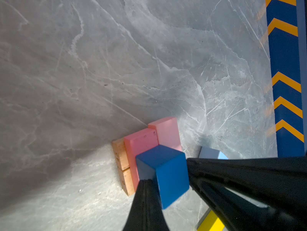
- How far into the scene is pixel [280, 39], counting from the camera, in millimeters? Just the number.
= 456
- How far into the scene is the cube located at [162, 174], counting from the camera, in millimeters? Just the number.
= 89
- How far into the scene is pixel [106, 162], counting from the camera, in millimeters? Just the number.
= 126
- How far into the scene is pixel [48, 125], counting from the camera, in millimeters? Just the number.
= 98
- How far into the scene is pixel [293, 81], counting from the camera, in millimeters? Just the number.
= 465
